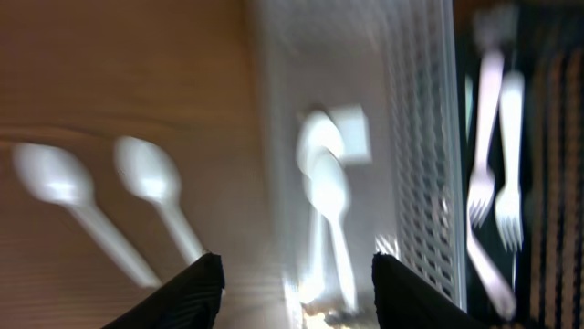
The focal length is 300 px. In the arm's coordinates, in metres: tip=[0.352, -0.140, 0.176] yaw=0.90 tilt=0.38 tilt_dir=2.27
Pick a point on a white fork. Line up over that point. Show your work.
White fork: pixel (481, 186)
Going straight down, the gripper lands at: (277, 183)
Error right in the picture ~ 0.199 m
Error up in the picture ~ -0.002 m
Picture right, in the arm's axes = (cos(yaw), sin(yaw)) = (cos(0.90), sin(0.90)) = (0.622, 0.783)
Picture up, in the arm's axes = (-sin(yaw), cos(yaw)) = (-0.783, 0.622)
Move = error right * picture right + error up * picture up = 0.199 * (0.622, 0.783) + (-0.002) * (-0.783, 0.622) = (0.125, 0.155) m
Goal = tip + move = (0.352, -0.140) + (0.125, 0.155) = (0.477, 0.015) m
Distance to move = sqrt(0.125**2 + 0.155**2) = 0.199 m
Lined up to begin with (within 0.02 m)? 0.199 >= 0.02, so no
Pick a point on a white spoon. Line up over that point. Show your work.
White spoon: pixel (53, 175)
Going straight down, the gripper lands at: (277, 183)
Error right in the picture ~ -0.205 m
Error up in the picture ~ 0.008 m
Picture right, in the arm's axes = (cos(yaw), sin(yaw)) = (cos(0.90), sin(0.90)) = (0.622, 0.783)
Picture up, in the arm's axes = (-sin(yaw), cos(yaw)) = (-0.783, 0.622)
Move = error right * picture right + error up * picture up = -0.205 * (0.622, 0.783) + 0.008 * (-0.783, 0.622) = (-0.134, -0.156) m
Goal = tip + move = (0.352, -0.140) + (-0.134, -0.156) = (0.218, -0.296) m
Distance to move = sqrt((-0.134)**2 + (-0.156)**2) = 0.206 m
Lined up to begin with (within 0.02 m)? 0.206 >= 0.02, so no
